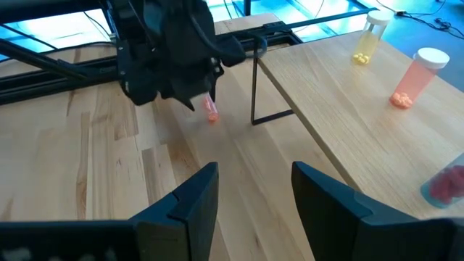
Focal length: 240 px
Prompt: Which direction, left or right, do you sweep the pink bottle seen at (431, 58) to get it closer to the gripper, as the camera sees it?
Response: left

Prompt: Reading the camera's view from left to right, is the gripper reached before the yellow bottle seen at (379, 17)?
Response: yes

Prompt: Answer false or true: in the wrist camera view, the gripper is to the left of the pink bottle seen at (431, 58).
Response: true

